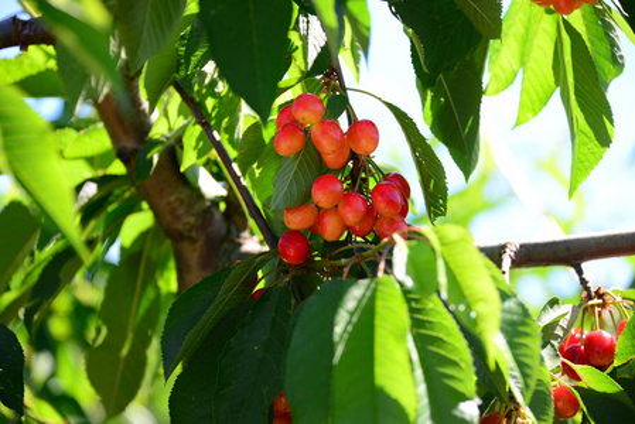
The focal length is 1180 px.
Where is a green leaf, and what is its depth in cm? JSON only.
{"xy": [583, 105], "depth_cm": 83.1}
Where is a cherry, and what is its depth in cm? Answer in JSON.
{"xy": [386, 199], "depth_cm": 67.6}
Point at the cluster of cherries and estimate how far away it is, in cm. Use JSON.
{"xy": [330, 187], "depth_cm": 68.2}
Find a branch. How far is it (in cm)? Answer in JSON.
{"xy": [229, 167], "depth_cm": 80.8}
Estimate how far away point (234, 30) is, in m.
0.578
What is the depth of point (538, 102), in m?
0.895
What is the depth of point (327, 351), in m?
0.552
